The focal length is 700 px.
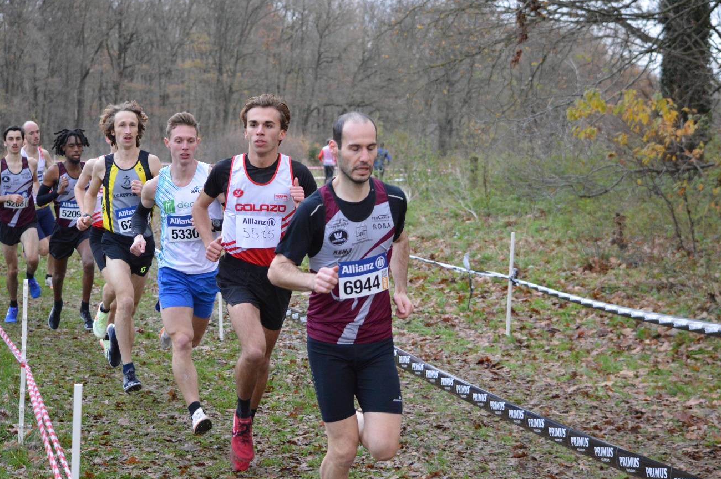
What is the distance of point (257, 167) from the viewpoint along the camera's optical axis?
4703mm

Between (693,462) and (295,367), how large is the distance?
3829 mm

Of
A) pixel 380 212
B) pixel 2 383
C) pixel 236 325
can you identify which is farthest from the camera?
pixel 2 383

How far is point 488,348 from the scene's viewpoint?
27.0 feet

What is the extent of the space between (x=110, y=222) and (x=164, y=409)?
1745mm

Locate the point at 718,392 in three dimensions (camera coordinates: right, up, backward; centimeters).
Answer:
(337, -144, -665)

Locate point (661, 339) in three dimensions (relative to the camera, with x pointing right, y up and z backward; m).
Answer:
(3.49, -1.16, -8.18)

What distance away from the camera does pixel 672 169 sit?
10.8m

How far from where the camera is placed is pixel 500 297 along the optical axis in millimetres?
10308

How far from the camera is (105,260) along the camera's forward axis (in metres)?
6.62

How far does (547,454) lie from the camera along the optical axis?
518cm

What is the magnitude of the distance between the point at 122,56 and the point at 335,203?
4085 cm

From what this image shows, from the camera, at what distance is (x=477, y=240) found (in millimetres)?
13778

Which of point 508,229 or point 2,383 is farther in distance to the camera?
point 508,229

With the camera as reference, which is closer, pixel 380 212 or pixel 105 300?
pixel 380 212

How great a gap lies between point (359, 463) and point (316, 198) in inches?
89.2

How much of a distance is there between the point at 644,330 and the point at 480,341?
6.39 feet

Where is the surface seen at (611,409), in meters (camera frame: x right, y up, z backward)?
(2.24, -1.52, -6.30)

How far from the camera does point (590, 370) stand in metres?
7.43

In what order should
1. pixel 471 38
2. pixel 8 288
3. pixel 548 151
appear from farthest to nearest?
1. pixel 548 151
2. pixel 471 38
3. pixel 8 288

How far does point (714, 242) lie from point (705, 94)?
2.48 meters

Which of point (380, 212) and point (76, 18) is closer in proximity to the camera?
point (380, 212)

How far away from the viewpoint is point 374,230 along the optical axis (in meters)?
3.63
